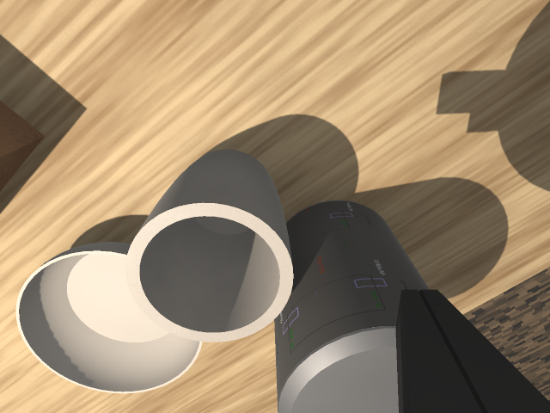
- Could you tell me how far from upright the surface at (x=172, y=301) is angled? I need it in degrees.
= 0
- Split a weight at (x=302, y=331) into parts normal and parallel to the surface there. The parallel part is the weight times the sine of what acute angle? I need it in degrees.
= 90
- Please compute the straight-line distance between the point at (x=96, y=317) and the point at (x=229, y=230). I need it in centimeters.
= 10.5
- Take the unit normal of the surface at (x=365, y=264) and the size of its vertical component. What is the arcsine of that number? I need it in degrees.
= 0
